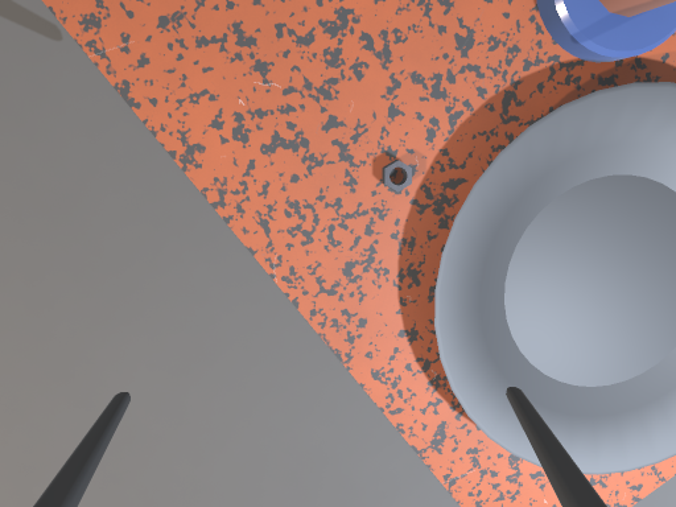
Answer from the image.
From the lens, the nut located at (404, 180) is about 297 millimeters away.
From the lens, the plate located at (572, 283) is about 327 millimeters away.
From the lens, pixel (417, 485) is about 350 millimeters away.
